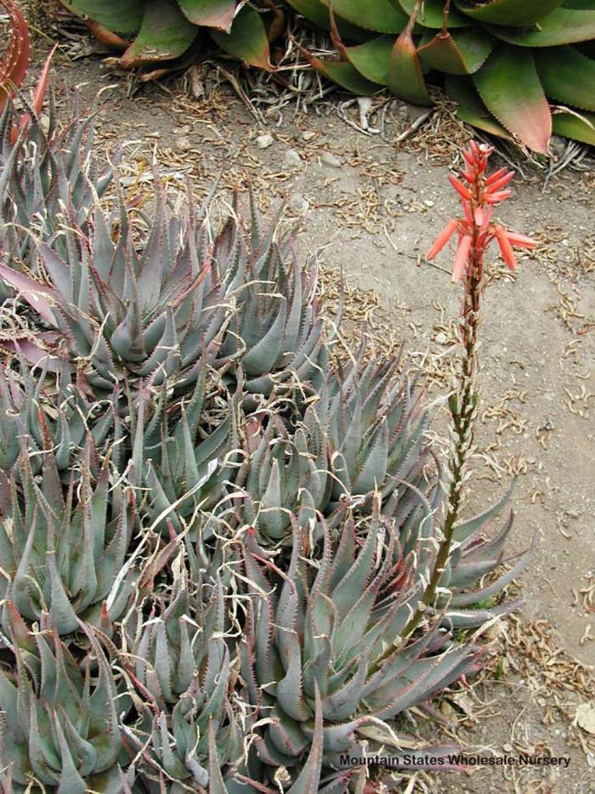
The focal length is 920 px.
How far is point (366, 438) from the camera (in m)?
2.182
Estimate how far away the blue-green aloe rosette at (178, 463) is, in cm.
202.9
